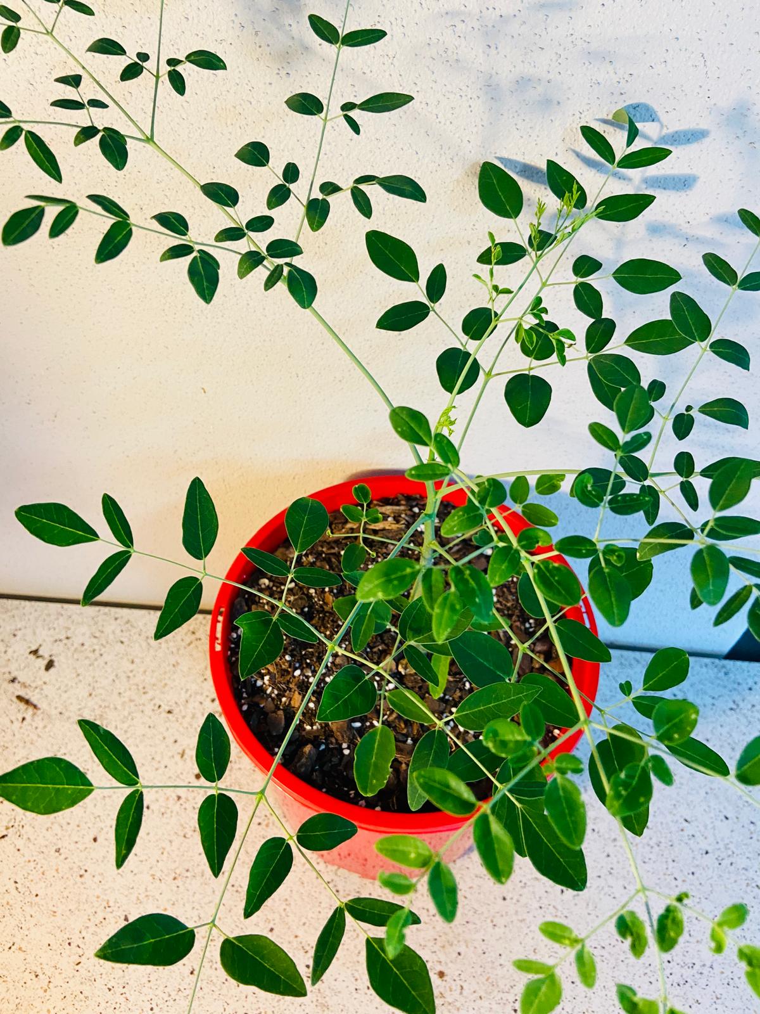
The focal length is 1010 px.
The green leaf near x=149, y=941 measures 1.5 centimetres across.
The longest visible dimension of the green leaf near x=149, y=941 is 3.2 centimetres.
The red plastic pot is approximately 17.3 centimetres in width.
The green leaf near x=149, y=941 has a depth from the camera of 31.7 centimetres.
